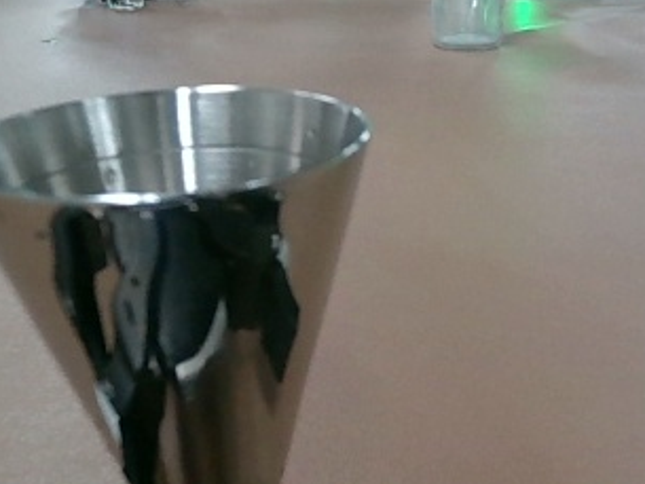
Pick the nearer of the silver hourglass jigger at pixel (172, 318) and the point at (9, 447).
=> silver hourglass jigger at pixel (172, 318)
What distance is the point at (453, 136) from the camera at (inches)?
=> 20.2
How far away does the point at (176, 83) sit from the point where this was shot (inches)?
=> 26.0
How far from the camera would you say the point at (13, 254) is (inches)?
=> 3.7
